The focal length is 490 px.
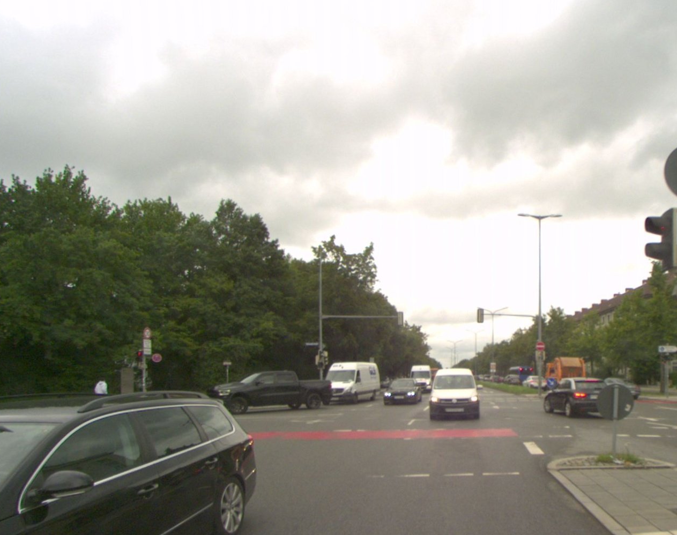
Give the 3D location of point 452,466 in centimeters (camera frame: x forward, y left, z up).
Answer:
(843, -208, -364)

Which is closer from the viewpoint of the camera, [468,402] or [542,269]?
[468,402]

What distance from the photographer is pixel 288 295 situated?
53587 mm

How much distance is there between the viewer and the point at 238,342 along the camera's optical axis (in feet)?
127

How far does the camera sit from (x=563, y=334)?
67.6m

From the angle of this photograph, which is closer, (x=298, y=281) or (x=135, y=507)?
(x=135, y=507)

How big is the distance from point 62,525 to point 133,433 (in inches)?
50.0

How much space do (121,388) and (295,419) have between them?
20.2m

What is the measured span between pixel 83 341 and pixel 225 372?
30.6 ft

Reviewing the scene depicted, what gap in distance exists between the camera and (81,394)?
34.0 meters

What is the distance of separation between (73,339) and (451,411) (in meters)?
25.2

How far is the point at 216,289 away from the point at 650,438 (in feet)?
116

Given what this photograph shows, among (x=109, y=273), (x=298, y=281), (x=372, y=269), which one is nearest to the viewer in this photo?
(x=109, y=273)

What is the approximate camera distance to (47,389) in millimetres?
35488

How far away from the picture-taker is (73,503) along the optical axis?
11.8ft

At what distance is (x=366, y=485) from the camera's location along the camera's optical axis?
7.11 meters

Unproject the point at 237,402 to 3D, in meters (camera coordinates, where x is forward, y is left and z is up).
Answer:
(22.48, 4.34, -5.98)

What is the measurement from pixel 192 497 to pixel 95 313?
1224 inches

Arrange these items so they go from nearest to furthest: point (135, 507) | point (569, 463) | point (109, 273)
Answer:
point (135, 507)
point (569, 463)
point (109, 273)

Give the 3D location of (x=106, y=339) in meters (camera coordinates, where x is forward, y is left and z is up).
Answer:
(34.32, 13.98, -4.83)

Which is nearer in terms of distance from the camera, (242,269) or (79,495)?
(79,495)

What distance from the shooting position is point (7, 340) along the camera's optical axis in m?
32.0

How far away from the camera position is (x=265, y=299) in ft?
139
